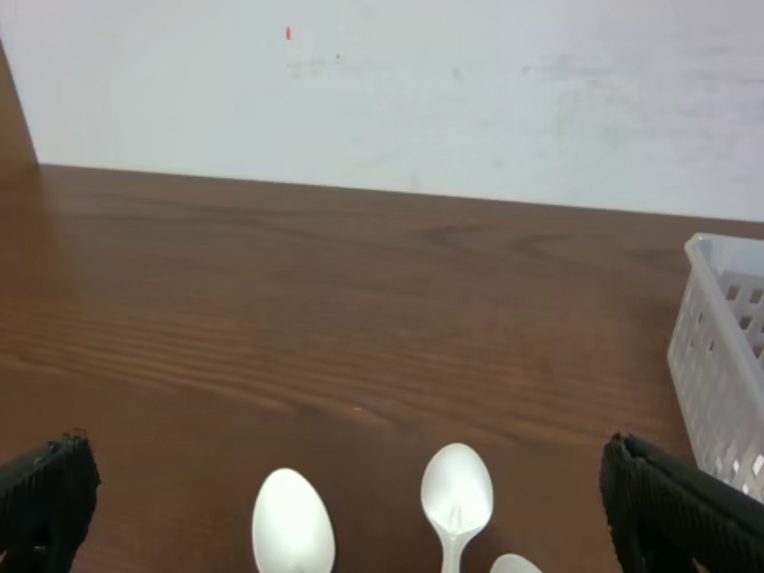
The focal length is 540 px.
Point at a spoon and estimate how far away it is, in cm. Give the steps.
Pixel: (456, 483)
Opposite edges: (427, 516), (491, 497)
Span in pixels = √((491 - 427)² + (516 - 497)²) = 67 px
Physical span ≈ 3.5 cm
Depth = focal length × physical span / span in pixels = 540 × 3.5 / 67 = 28.2 cm
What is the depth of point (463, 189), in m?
0.594
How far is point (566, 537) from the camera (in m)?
0.261
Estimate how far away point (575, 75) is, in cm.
50.5
